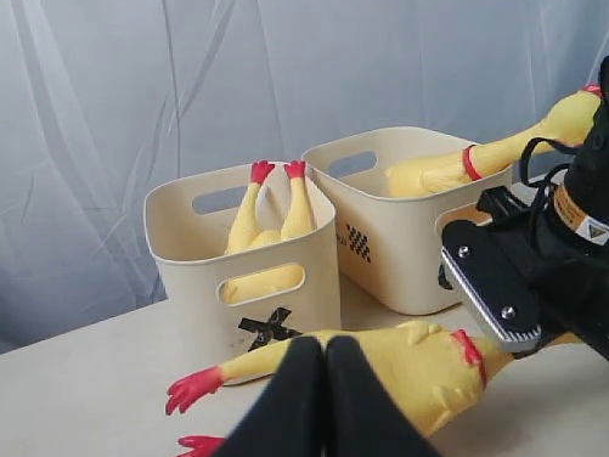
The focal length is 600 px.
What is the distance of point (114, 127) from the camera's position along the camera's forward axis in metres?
0.799

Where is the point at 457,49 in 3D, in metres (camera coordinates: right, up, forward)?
(0.248, 0.290, 0.961)

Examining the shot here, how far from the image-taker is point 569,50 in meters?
1.034

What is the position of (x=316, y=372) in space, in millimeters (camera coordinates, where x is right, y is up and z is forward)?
(2, -24, 99)

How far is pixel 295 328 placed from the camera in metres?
0.567

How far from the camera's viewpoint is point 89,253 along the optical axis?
861mm

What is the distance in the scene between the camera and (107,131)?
79.8 centimetres

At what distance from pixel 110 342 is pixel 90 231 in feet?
0.729

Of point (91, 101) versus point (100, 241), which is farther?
point (100, 241)

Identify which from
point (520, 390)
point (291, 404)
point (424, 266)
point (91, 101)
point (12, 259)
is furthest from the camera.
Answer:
point (12, 259)

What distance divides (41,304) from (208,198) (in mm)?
313

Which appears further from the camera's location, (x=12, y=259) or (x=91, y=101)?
(x=12, y=259)

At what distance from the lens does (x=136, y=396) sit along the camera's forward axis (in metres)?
0.587

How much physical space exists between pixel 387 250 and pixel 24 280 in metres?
0.539

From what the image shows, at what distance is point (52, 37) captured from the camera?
73.3cm

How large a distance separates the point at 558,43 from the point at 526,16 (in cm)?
8.7

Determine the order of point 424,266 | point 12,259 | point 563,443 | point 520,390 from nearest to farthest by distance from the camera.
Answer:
point 563,443, point 520,390, point 424,266, point 12,259

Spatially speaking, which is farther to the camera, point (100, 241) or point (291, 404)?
point (100, 241)

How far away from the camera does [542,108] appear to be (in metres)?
1.068

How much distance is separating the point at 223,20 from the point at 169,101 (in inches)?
5.10

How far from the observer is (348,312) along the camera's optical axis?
0.670 metres

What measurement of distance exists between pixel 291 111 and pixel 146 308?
13.96 inches

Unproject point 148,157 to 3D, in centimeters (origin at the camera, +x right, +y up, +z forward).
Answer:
(-21.4, 9.8, 83.1)
